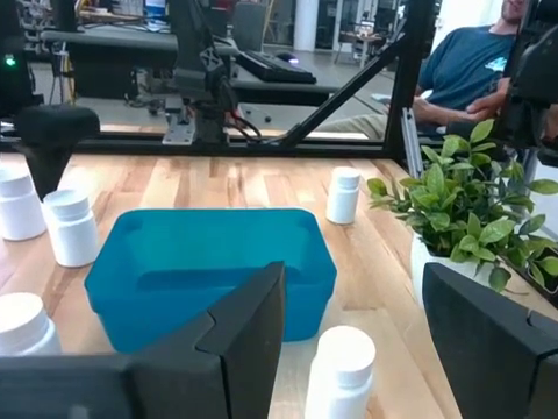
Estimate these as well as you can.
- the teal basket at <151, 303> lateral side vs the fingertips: left
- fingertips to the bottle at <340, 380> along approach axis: 7.9cm
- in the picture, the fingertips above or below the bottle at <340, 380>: above
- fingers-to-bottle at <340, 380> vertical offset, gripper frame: 11.3cm down
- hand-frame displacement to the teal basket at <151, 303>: 13.3cm left; 9.7cm down; 13.5cm forward
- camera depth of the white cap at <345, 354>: 22.8cm
